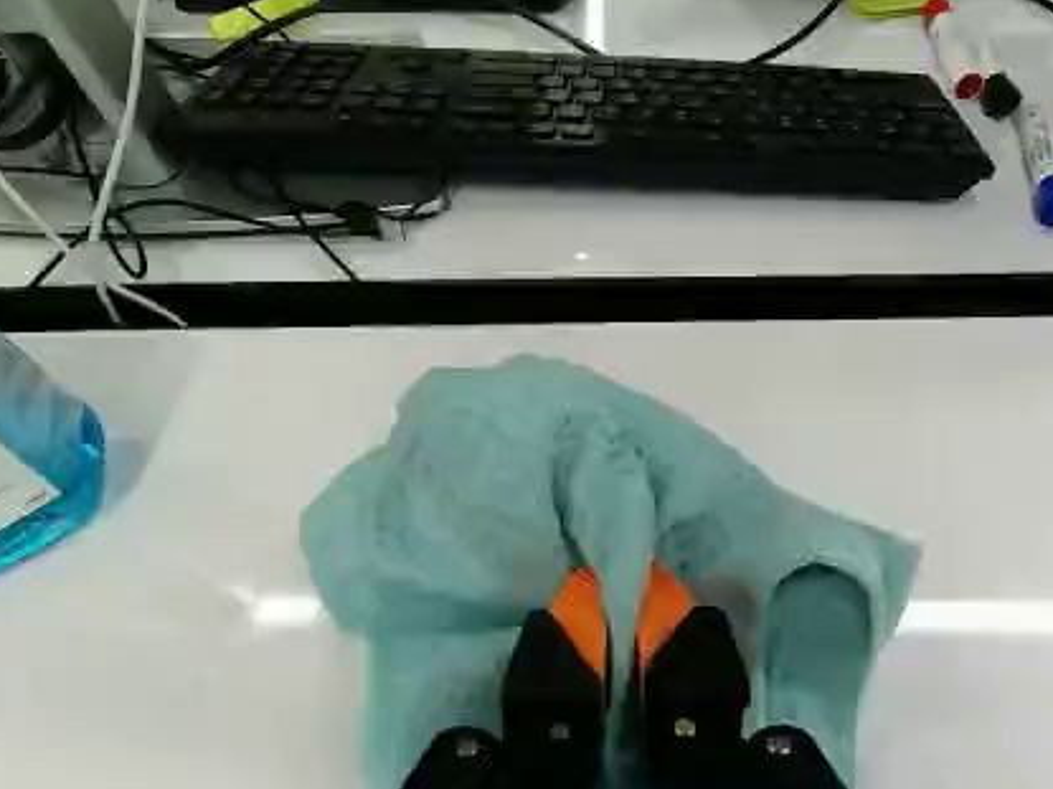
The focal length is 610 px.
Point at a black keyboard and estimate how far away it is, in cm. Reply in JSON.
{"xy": [653, 123], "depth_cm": 32.8}
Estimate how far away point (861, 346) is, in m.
0.288
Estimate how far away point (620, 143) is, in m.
0.319
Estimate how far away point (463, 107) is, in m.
0.324
